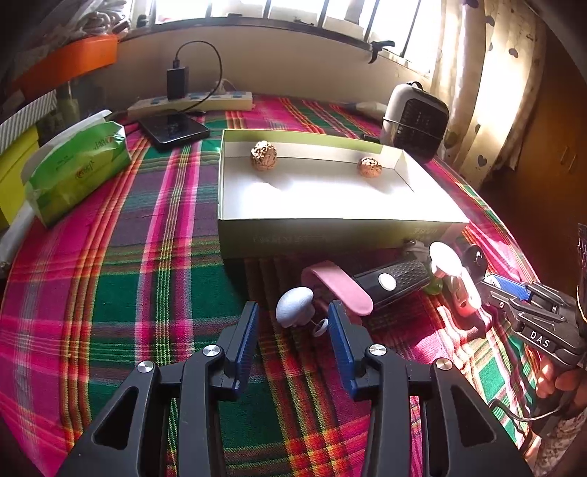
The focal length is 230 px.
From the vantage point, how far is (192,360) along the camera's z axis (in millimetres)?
68

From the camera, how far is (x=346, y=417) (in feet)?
0.319

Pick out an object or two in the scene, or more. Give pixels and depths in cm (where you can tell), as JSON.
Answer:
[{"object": "open box", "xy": [330, 228], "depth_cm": 14.7}, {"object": "white mushroom-shaped knob", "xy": [295, 306], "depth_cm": 11.3}, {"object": "power strip", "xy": [191, 101], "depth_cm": 32.2}, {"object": "pink strip", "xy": [341, 286], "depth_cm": 12.7}, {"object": "dark phone", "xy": [172, 128], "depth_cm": 25.7}, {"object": "green tissue pack", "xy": [73, 173]}]

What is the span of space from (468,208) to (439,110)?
172 millimetres

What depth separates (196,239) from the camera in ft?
0.514

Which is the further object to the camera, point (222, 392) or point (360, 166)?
point (360, 166)

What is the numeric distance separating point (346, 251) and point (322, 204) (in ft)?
0.190

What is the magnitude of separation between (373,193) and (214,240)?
0.582 ft

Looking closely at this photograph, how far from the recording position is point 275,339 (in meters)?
0.123

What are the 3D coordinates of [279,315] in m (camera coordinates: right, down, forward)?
(-0.007, 0.035, 0.115)

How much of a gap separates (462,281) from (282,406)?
175 mm

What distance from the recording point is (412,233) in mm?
174

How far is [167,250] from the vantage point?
146mm

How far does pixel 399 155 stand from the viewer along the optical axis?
0.911 ft

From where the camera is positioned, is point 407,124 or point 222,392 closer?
point 222,392

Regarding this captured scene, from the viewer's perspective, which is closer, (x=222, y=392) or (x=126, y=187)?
(x=222, y=392)

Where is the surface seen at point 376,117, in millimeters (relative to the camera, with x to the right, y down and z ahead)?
(208, -329, 469)

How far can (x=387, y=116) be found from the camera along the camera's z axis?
0.991 ft
